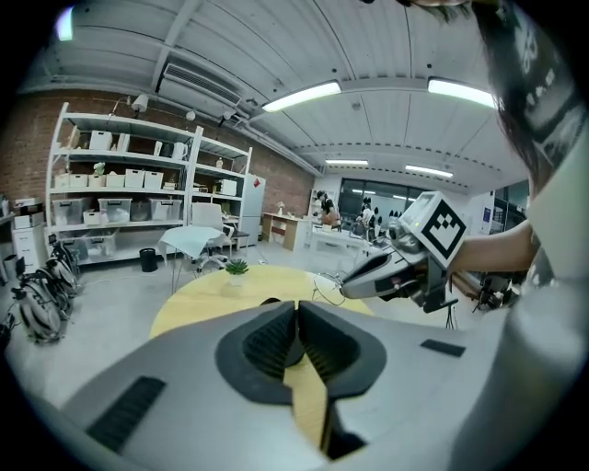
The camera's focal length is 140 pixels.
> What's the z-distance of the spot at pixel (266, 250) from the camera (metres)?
~2.908 metres
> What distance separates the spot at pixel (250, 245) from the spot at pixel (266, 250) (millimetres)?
~403 millimetres
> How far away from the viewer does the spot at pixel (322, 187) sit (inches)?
~211.5 inches
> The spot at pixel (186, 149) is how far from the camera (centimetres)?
~149.3 centimetres
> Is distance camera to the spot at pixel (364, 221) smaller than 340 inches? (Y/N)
Y
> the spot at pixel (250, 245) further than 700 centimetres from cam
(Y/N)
N
